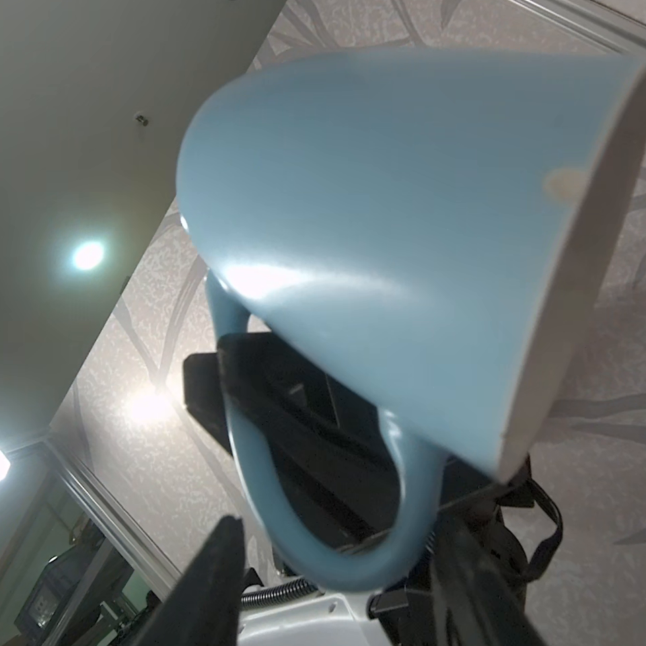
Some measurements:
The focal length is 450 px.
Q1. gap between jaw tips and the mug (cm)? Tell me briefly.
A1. My estimate: 6.8 centimetres.

